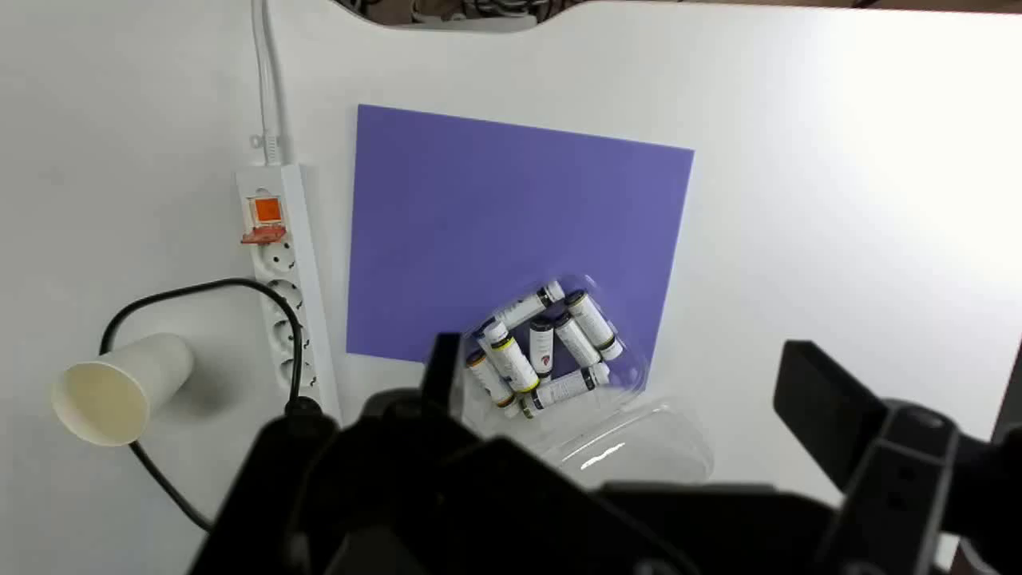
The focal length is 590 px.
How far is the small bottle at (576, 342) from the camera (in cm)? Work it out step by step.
Physical span ~ 6.0 cm
Edge pixels: (558, 317), (592, 364)
Apparent span = sqrt((592 - 558)**2 + (364 - 317)**2) = 58 px
Depth = focal length * physical span / apparent span = 590 * 6.0 / 58 = 61.0 cm
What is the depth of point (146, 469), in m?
0.676
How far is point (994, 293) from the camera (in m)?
0.601
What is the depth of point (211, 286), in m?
0.607
